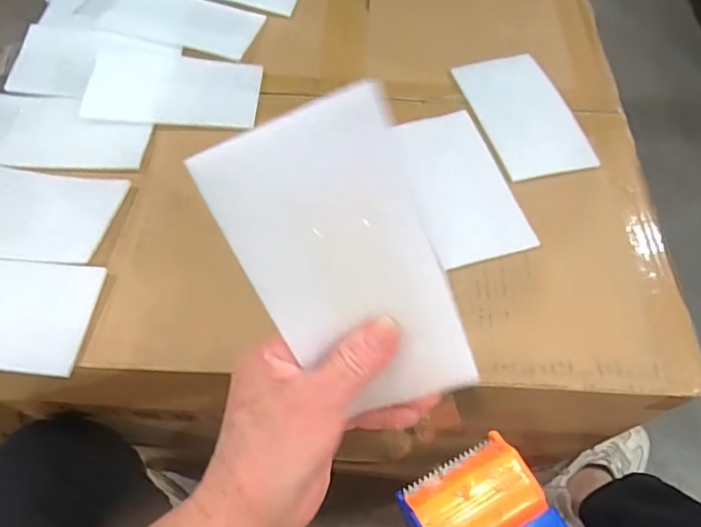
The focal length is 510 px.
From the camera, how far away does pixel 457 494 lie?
22.5cm

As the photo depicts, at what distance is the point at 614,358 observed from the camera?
34.2 cm

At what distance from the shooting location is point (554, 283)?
36.9cm

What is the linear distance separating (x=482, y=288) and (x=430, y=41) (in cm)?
28.5

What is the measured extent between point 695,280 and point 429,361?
37.15 inches

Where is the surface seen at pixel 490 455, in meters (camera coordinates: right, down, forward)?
(0.065, 0.088, 0.235)

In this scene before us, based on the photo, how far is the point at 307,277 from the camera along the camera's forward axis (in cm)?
21.9

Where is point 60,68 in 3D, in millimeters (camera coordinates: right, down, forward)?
(-259, -174, 456)

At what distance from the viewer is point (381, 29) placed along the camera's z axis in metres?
0.521

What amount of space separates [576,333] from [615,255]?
76mm

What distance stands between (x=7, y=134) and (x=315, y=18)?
0.307 metres

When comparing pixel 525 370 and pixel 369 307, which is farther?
pixel 525 370

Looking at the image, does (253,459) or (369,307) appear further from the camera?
(369,307)

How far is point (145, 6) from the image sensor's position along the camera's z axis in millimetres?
514

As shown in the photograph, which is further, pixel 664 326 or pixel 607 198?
pixel 607 198

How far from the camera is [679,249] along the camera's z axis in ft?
3.323

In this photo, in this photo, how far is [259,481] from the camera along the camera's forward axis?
0.206 metres

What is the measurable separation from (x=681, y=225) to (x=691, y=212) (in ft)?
0.126

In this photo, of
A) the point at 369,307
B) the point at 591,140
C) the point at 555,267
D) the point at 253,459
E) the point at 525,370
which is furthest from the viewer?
the point at 591,140

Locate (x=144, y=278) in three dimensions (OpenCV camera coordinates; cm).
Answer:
(-14.9, 1.1, 36.9)

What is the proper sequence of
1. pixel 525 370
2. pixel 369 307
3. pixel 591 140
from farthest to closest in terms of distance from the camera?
1. pixel 591 140
2. pixel 525 370
3. pixel 369 307

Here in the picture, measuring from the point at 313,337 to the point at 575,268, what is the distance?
235 millimetres

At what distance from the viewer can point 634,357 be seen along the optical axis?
13.47 inches
